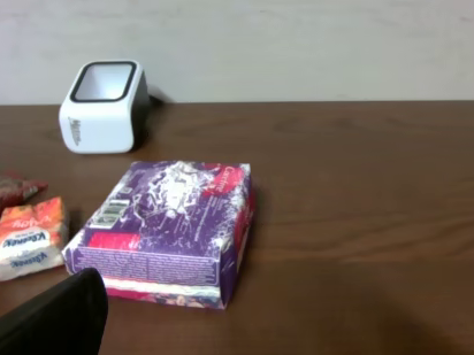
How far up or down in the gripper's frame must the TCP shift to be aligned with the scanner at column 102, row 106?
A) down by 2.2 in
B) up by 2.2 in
A)
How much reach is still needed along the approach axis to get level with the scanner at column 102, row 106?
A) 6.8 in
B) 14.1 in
B)
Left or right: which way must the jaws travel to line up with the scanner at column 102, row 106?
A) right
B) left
B)
